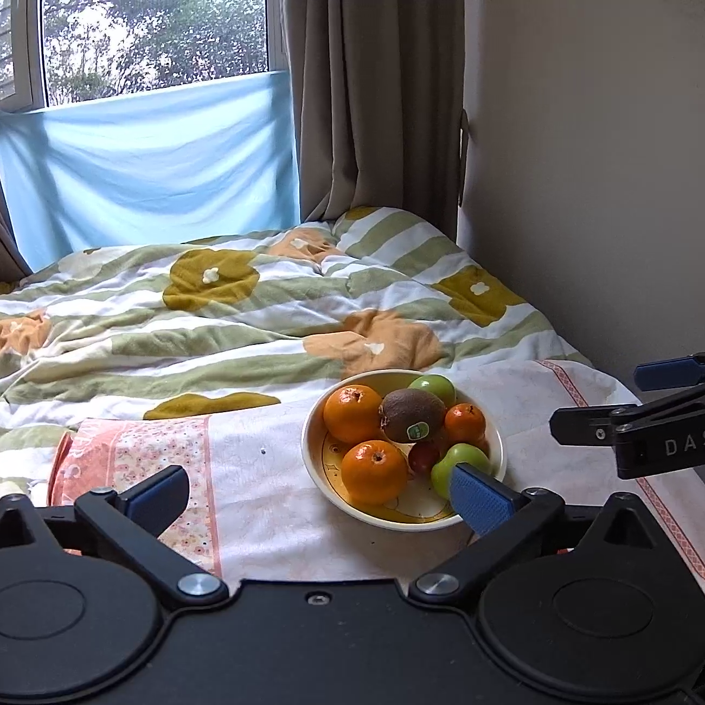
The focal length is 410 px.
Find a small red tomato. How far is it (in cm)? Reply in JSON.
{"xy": [425, 454], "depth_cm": 36.2}
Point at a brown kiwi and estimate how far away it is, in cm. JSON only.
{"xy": [410, 415], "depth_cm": 35.5}
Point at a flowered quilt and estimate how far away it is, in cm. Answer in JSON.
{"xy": [254, 319], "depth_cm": 89.9}
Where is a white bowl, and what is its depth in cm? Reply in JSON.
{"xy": [425, 510], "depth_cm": 34.5}
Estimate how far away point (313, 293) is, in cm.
92.3
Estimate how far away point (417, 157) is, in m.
1.29
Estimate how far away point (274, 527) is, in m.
0.34
